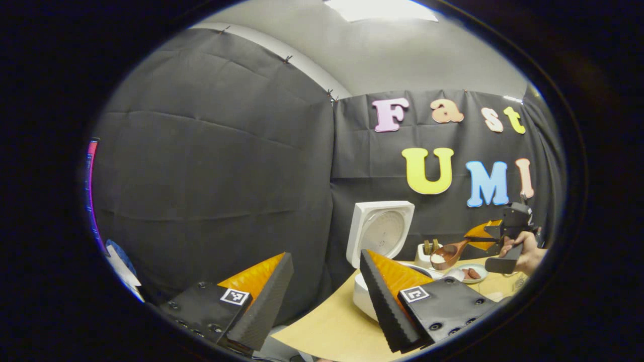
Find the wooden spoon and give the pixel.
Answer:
(445, 254)

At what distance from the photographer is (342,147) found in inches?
47.37

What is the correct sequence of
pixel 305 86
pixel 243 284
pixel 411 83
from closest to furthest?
pixel 243 284 → pixel 305 86 → pixel 411 83

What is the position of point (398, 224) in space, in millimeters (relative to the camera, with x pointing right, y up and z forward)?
(259, -165, 484)

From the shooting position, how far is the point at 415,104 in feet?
3.126

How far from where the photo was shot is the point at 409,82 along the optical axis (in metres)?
2.132

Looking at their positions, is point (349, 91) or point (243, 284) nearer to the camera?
point (243, 284)

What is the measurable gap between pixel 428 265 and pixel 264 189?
0.810 m

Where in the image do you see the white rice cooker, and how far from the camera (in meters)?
(358, 295), 0.385 meters

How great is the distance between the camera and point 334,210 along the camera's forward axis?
3.706ft

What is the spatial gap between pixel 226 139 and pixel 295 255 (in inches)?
31.76

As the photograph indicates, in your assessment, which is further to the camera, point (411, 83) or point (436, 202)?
point (411, 83)

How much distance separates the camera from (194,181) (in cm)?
45.5

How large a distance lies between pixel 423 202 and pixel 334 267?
80.8 cm

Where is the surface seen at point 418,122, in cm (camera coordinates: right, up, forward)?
(69.0, 48.2, 92.6)

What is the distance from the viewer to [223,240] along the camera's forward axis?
53.4cm

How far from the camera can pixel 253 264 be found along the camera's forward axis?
24.87 inches

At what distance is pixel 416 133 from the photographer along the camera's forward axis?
36.51 inches

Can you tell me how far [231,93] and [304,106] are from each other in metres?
0.564
